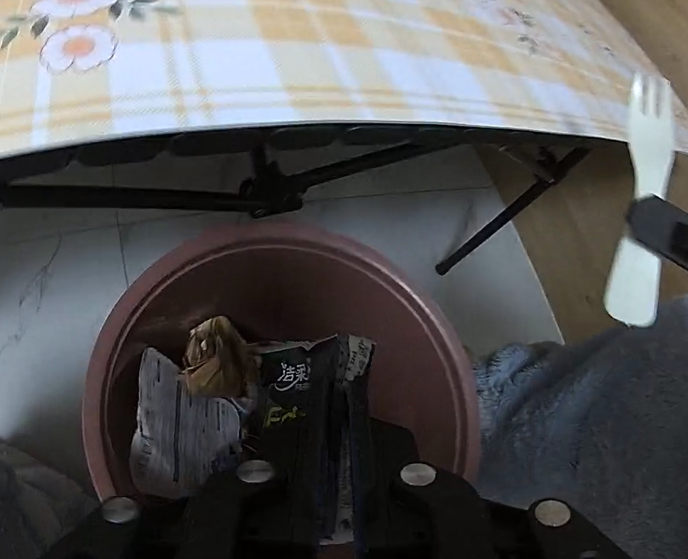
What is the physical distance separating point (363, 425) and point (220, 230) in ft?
0.70

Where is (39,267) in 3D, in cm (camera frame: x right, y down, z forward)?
(-42.8, -1.6, 51.2)

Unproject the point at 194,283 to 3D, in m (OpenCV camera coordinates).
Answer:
(-0.101, 0.003, 0.287)

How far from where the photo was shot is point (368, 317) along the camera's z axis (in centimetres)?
35.2

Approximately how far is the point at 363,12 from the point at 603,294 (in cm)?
78.7

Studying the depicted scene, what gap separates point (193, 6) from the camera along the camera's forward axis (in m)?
0.14

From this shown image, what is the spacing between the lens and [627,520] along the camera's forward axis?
19.8 centimetres

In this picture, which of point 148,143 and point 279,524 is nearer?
point 279,524

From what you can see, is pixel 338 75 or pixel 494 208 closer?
pixel 338 75

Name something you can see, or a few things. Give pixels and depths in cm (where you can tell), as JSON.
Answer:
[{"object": "pinkish-brown trash bin", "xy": [452, 363], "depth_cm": 30.8}, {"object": "printed white packet", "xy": [178, 428], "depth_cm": 31.1}, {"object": "dark crumpled wrapper", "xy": [300, 392]}, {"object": "desk", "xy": [195, 71], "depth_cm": 12.4}, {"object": "fluffy pale-blue sleeve", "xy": [611, 413], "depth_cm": 26.2}, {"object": "brown paper wad", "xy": [215, 353], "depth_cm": 32.9}]

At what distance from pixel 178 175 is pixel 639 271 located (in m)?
0.64

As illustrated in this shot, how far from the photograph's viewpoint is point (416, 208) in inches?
32.72

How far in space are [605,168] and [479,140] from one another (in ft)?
2.27

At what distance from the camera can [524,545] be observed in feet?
0.21

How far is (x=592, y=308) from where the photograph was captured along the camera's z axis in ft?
2.59

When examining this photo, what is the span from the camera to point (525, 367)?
38.0cm

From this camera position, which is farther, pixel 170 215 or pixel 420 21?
pixel 170 215

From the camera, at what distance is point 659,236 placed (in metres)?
0.13
